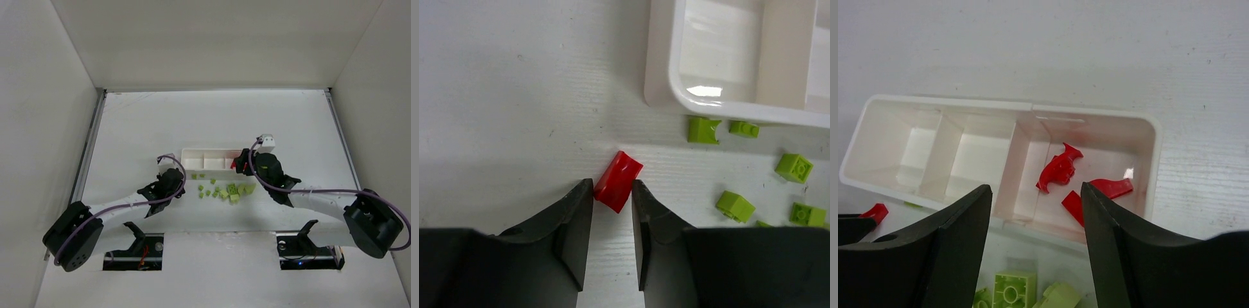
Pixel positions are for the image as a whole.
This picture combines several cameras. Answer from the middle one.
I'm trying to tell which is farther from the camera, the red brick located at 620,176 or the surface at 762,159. the surface at 762,159
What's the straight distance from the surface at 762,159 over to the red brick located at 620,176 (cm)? about 10.9 cm
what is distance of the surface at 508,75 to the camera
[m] about 0.139 m
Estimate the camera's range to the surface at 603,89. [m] about 0.152 m
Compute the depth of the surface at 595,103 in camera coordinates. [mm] about 151 mm
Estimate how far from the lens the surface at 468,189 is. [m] about 0.137 m
